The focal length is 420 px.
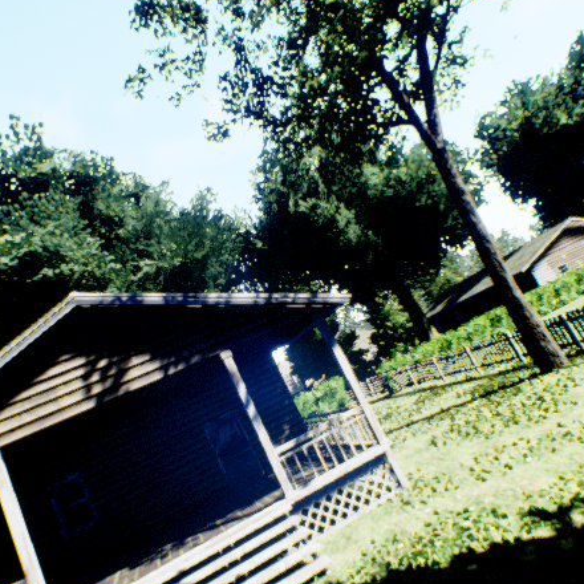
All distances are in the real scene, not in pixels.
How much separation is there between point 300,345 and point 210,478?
177ft

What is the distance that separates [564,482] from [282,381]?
357 inches

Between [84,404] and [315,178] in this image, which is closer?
[84,404]

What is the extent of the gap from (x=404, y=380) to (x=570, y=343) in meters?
10.6

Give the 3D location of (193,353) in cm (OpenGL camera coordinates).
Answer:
(-223, -139, -919)

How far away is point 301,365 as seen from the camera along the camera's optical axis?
69265 mm

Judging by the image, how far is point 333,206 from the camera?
126 feet

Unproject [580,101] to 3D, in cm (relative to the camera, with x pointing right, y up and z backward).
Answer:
(2675, 1763, -4473)

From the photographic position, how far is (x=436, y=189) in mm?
36529

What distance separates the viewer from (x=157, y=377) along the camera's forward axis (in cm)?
878

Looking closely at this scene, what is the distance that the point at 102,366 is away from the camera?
8525 mm

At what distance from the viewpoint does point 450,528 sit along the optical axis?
6914 millimetres

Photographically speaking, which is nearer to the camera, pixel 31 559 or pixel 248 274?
pixel 31 559

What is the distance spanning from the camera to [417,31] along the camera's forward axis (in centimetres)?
1289

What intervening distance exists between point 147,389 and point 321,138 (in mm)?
10634

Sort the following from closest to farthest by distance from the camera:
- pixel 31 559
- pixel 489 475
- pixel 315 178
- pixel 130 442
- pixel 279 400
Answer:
pixel 31 559
pixel 489 475
pixel 130 442
pixel 279 400
pixel 315 178

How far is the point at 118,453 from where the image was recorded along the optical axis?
12.4 m

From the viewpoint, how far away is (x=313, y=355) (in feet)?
214

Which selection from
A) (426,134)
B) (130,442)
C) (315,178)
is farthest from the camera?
(315,178)

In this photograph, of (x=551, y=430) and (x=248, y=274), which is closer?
(x=551, y=430)

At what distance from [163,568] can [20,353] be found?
5128 mm

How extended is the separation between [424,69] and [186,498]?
17.2 m

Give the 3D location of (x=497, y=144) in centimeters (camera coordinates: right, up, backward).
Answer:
(2326, 1680, -5348)
